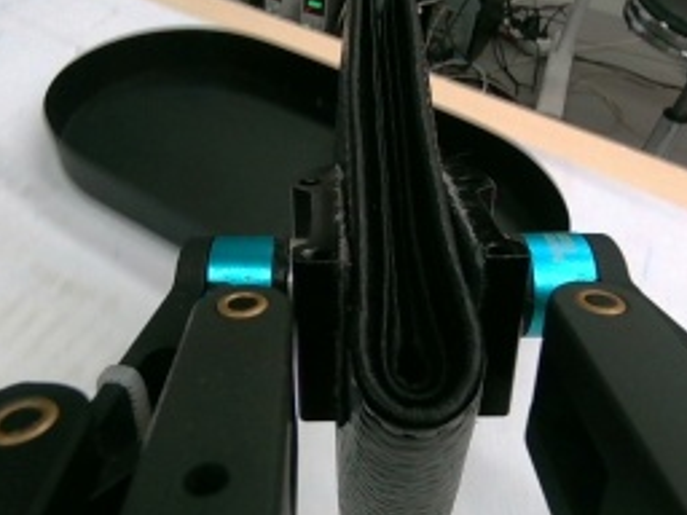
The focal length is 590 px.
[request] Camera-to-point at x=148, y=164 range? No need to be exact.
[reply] around 13 in
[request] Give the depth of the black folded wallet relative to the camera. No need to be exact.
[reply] around 3 in
